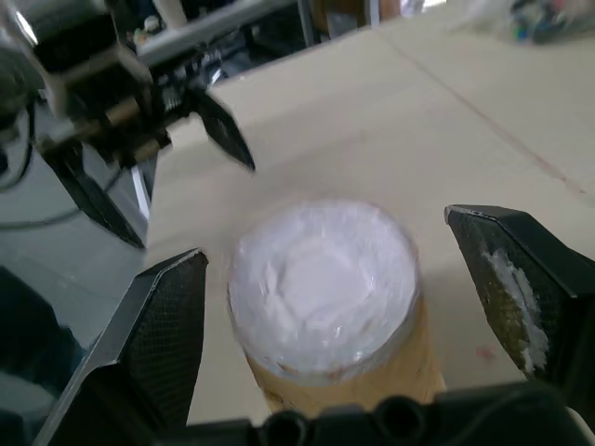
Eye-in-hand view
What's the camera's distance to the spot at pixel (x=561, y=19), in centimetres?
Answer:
37.7 cm
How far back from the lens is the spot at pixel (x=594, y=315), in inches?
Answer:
2.2 in
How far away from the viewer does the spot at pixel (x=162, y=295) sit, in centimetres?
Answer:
7.4 cm
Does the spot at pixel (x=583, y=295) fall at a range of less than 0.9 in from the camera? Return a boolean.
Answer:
False
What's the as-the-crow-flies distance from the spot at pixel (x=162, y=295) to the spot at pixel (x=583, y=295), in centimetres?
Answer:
7.4 cm
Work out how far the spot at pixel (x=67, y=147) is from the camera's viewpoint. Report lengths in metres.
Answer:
0.207 m
